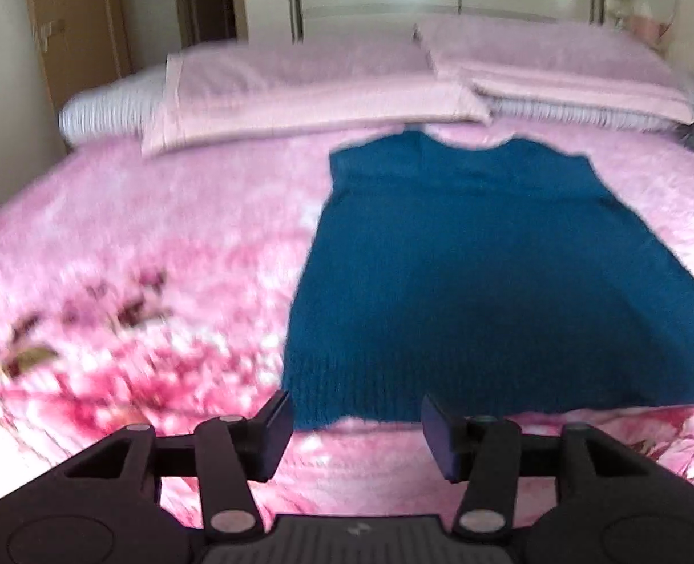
<question>Between the pink floral bedspread seen at (110, 286) and the point at (229, 23), how far is it?</question>
<answer>370.4cm</answer>
<question>how far between the point at (250, 118) and the point at (257, 162)</question>
<answer>14.5cm</answer>
<question>How far off is the pink floral bedspread seen at (110, 286) from whoever took this picture?</question>
<answer>44.6cm</answer>
<question>what depth is the point at (250, 118) at</question>
<answer>83.6cm</answer>
<question>need distance the point at (451, 496) to the point at (42, 456)</question>
<answer>33.8cm</answer>
<question>Depth to the point at (632, 414), please.</question>
<answer>27.4cm</answer>
